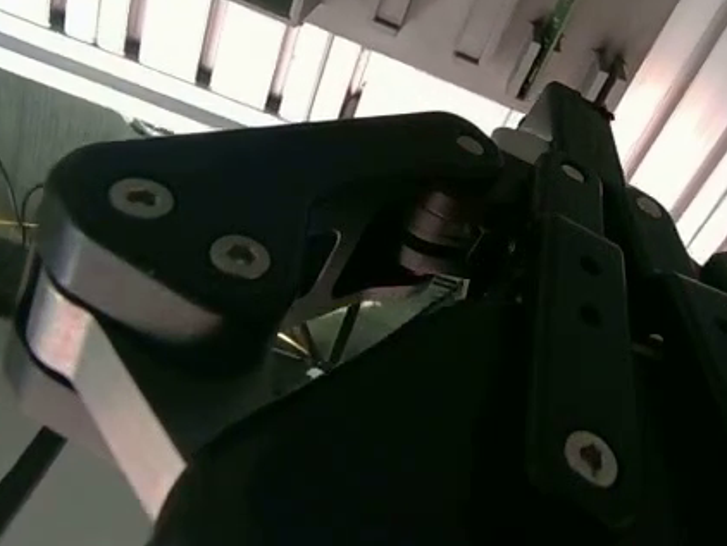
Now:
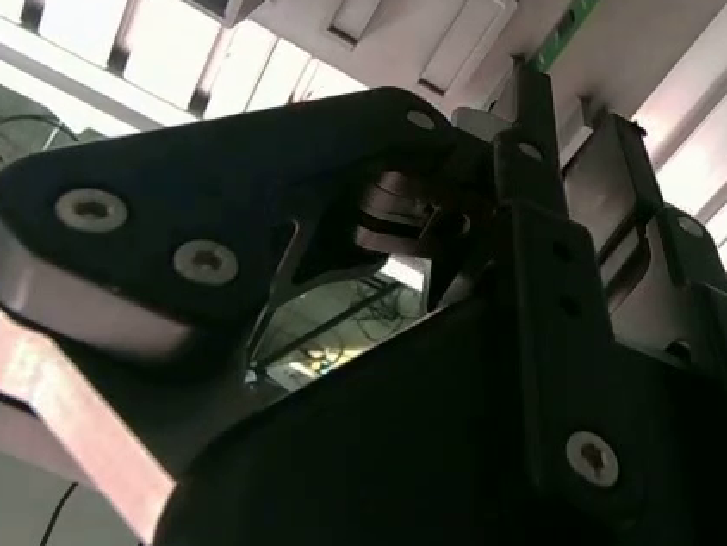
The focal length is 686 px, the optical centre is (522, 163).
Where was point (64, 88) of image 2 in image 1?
[163, 105]
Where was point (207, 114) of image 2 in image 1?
[280, 114]
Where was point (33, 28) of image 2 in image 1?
[134, 58]
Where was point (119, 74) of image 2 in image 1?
[206, 87]
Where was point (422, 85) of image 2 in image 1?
[458, 57]
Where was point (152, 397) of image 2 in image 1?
on the gripper
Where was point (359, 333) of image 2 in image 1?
hidden
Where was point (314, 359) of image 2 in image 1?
hidden
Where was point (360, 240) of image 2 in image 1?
on the gripper
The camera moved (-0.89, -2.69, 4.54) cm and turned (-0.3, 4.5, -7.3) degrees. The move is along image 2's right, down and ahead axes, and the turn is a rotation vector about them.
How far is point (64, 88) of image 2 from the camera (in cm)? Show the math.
Same point in image 1: (163, 105)
Lens distortion: small
Without the rotation = (163, 105) rotated by (0.3, -4.5, 7.3) degrees = (102, 48)
Disparity in y = 48 − 88 = -40 px
Pixels from centre = 48 − 163 = -115 px
Depth = (focal length × move down − pixels from centre × move ahead) / disparity = (686 × (-2.69) − (-115) × 4.54) / (-40) = (-1845.34 − (-522.1)) / (-40) = -1323.24 / (-40) = 33.1 cm
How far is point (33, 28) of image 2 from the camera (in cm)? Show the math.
Same point in image 1: (134, 58)
Lens distortion: too large to triangulate
Depth by eye ≈ 31.0 cm
